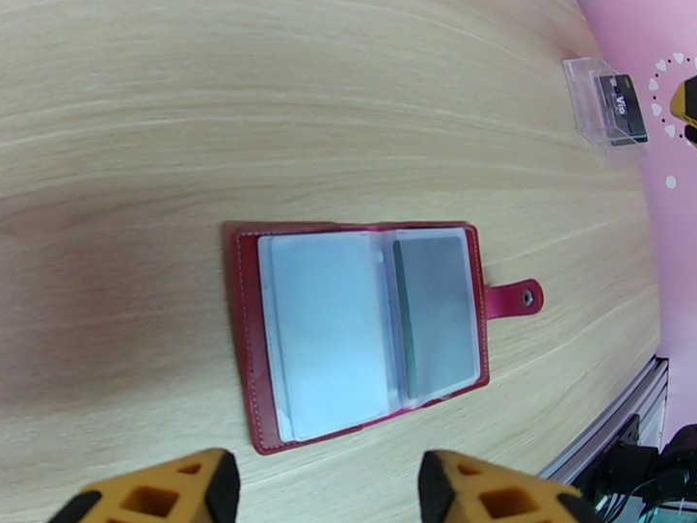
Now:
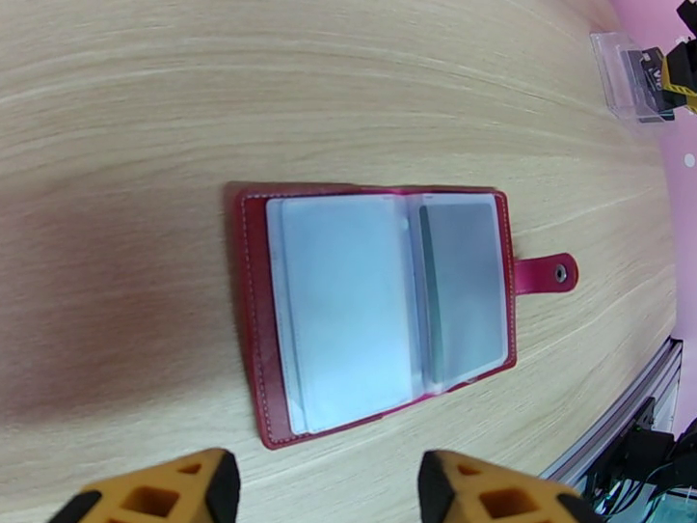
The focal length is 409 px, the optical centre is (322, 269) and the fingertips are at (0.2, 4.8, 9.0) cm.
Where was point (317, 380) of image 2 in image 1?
[303, 393]
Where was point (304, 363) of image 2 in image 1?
[291, 379]
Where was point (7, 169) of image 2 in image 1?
[30, 202]
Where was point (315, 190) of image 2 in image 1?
[300, 228]
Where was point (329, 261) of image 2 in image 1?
[312, 291]
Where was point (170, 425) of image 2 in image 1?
[173, 431]
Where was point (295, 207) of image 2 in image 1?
[283, 244]
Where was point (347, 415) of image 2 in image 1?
[330, 425]
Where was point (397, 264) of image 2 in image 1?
[373, 293]
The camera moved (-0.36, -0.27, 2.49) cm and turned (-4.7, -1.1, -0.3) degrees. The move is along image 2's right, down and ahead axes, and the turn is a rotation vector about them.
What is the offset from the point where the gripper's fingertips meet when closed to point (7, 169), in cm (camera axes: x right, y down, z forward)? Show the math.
In image 1: (30, 202)
Lens distortion: too large to triangulate
Depth by eye ≈ 11.5 cm
Right of the camera ≈ -12.2 cm
Down from the camera ≈ -3.9 cm
Offset = (right, down, depth) − fingertips = (-12.2, -3.9, 11.5) − (0.2, 4.8, 9.0) = (-12.4, -8.7, 2.5) cm
Between the fingers? no
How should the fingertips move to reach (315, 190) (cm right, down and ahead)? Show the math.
In image 1: (300, 228)
Lens distortion: small
Corrected for the turn = (300, 228) rotated by (4.7, 1.1, 0.3) degrees = (308, 194)
Parallax in x = 308 − 315 = -7 px, too small to triangulate
Depth by eye ≈ 17.0 cm
Right of the camera = (x − centre x) × depth / focal length = (315 − 322) × 17.0 / 409 = -0.3 cm
Down from the camera = (y − centre y) × depth / focal length = (190 − 269) × 17.0 / 409 = -3.3 cm
Offset = (right, down, depth) − fingertips = (-0.3, -3.3, 17.0) − (0.2, 4.8, 9.0) = (-0.5, -8.1, 8.0) cm
Between the fingers? no
